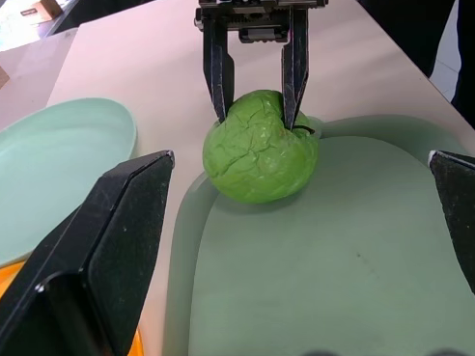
How wide does the hand have to open to take the green fruit? Report lengths in centimeters.
approx. 5.8 cm
At what distance from the camera does the green fruit appear? Report lengths in centimeters.
approx. 23.0 cm
